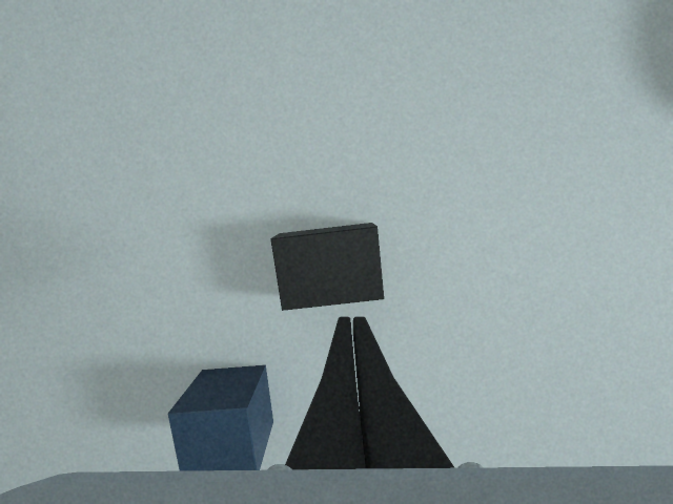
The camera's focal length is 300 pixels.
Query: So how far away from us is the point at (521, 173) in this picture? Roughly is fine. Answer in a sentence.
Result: Relative to the camera, the point at (521, 173) sits at a depth of 8 inches.
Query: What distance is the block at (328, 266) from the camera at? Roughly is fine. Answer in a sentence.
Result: The estimated depth of the block at (328, 266) from the camera is 8 inches.
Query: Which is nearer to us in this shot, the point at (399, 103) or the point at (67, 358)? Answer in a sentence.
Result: Between the point at (67, 358) and the point at (399, 103), the nearer to the camera turns out to be the point at (399, 103).
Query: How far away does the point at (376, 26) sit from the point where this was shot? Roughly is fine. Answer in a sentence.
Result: As far as I can tell, the point at (376, 26) is 8 inches from the camera.
